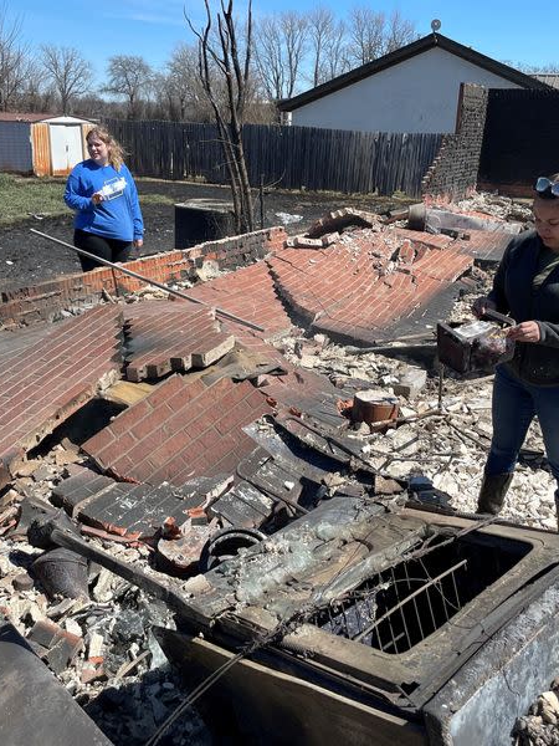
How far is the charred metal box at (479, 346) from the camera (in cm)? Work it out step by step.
Endpoints: (436, 343), (514, 343)
Actual size ≈ 32.0 cm
Size in the image = 514 − 436 = 78 px
Focal length ≈ 710 px
Distance = focal length × actual size / size in the image = 710 × 32.0 / 78 = 291.3 cm
